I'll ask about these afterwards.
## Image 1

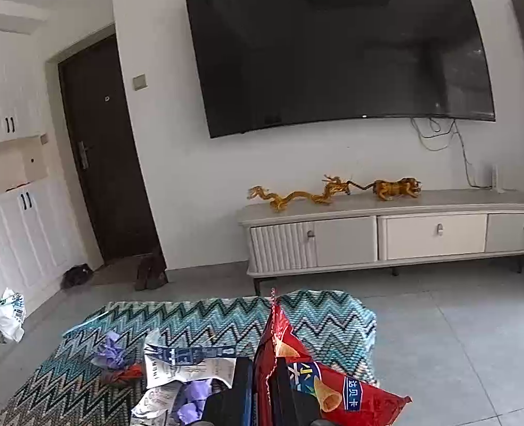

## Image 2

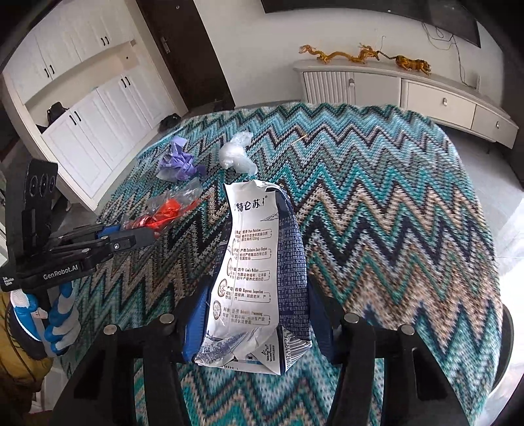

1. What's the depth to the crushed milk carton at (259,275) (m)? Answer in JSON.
{"value_m": 0.1}
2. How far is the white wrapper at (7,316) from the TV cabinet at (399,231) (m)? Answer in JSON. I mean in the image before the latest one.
{"value_m": 1.5}
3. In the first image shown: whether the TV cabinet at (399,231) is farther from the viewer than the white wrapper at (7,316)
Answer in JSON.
{"value": true}
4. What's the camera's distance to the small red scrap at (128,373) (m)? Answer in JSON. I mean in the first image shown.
{"value_m": 0.4}
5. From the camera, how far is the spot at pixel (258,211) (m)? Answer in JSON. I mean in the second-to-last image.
{"value_m": 1.6}
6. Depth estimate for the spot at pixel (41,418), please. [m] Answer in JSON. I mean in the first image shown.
{"value_m": 0.3}
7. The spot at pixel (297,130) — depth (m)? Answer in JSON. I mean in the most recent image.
{"value_m": 0.3}
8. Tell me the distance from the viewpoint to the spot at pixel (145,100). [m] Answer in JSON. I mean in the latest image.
{"value_m": 1.7}
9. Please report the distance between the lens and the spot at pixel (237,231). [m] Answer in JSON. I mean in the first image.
{"value_m": 1.8}
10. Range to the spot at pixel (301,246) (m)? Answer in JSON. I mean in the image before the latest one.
{"value_m": 1.5}
